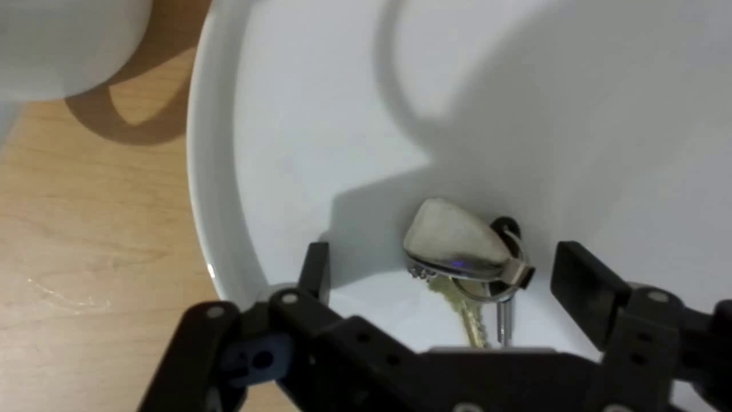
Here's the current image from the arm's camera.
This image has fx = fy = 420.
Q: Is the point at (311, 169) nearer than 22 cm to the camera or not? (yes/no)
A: yes
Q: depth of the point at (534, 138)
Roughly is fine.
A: 16 cm from the camera.
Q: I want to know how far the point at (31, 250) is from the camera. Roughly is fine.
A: Roughly 15 cm from the viewpoint.
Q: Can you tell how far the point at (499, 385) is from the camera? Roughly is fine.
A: Estimated at 9 cm.
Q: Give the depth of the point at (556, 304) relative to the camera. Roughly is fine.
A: Estimated at 17 cm.
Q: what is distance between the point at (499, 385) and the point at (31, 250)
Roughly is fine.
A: roughly 16 cm
